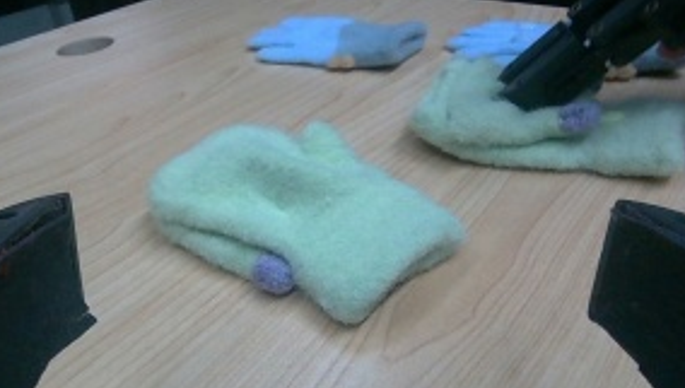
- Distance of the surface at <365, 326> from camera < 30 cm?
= Yep.
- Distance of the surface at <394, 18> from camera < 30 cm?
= Nope.
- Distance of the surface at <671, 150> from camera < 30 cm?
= Yep.
